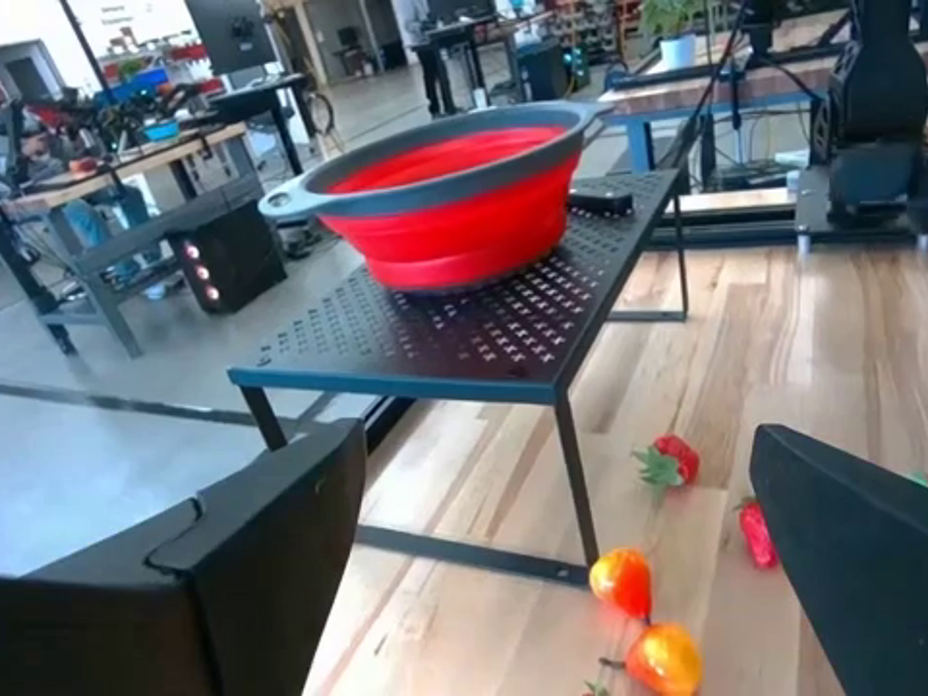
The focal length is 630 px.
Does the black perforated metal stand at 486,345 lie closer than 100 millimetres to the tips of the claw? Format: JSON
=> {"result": false}
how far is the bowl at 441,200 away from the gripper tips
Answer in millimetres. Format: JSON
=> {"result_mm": 252}
